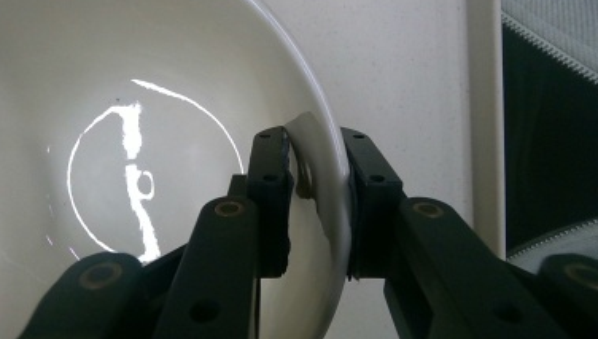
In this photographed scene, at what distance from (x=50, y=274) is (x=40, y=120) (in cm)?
6.5

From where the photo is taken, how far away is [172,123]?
13.6 cm

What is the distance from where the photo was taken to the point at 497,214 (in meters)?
0.145

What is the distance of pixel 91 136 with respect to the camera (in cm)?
13.8

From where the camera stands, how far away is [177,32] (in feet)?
0.370

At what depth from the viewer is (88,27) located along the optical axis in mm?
116

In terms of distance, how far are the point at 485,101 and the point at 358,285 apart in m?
0.093

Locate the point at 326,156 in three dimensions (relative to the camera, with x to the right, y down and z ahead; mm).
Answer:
(7, -3, 91)

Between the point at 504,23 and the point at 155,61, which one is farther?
the point at 504,23

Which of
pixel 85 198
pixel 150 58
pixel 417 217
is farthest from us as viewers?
pixel 85 198

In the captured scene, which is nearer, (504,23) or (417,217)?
(417,217)

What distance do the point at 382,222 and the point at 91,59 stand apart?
0.118 m

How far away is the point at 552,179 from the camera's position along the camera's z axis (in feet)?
0.558

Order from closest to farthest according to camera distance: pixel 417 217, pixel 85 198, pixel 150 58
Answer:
pixel 417 217 → pixel 150 58 → pixel 85 198

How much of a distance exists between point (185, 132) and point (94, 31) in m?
0.047

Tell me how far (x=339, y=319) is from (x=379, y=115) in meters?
0.090

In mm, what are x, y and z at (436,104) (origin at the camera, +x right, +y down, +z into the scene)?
(56, -27, 144)

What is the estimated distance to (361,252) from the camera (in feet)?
0.271

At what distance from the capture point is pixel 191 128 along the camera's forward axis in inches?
5.39

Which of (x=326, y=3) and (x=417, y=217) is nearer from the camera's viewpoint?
(x=417, y=217)

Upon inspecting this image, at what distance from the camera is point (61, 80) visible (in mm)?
127

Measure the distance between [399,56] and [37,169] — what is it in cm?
15.5

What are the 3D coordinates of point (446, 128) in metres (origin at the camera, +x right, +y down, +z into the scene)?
(0.061, -0.017, 0.146)
